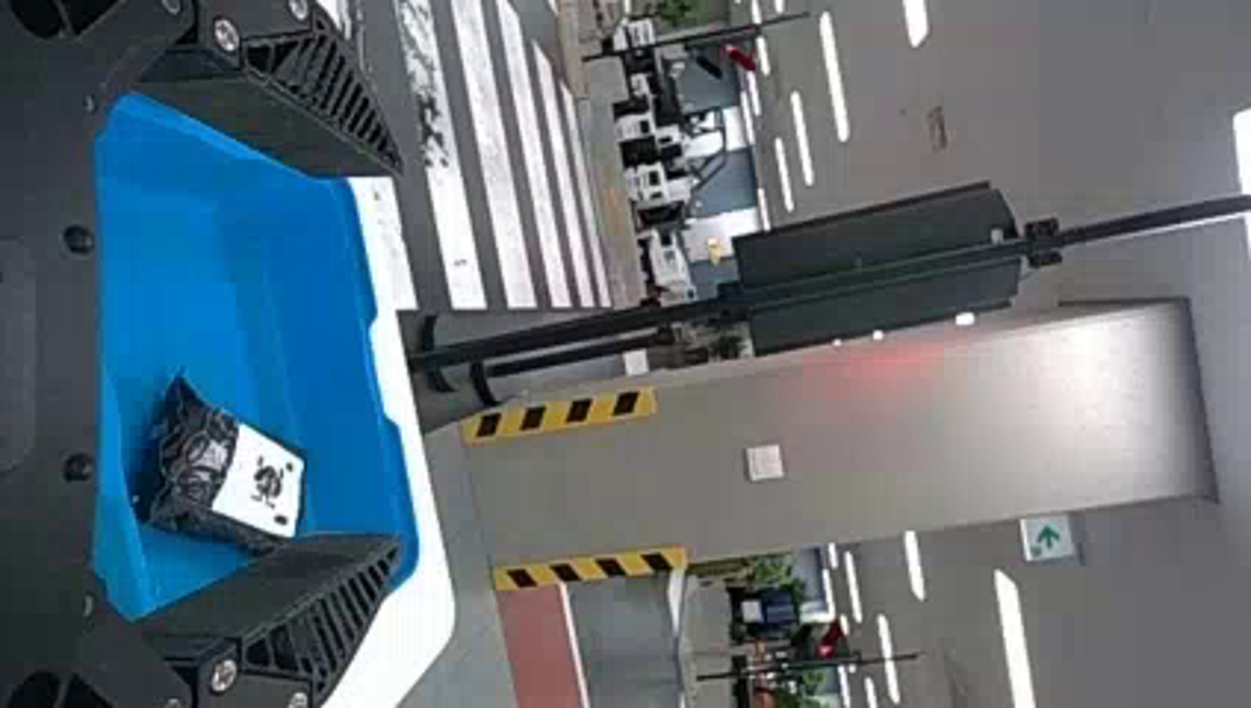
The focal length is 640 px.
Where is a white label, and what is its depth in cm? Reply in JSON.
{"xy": [258, 497], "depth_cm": 39.7}
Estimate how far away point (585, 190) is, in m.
6.417
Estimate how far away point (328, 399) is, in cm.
49.7
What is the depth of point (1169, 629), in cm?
259.8
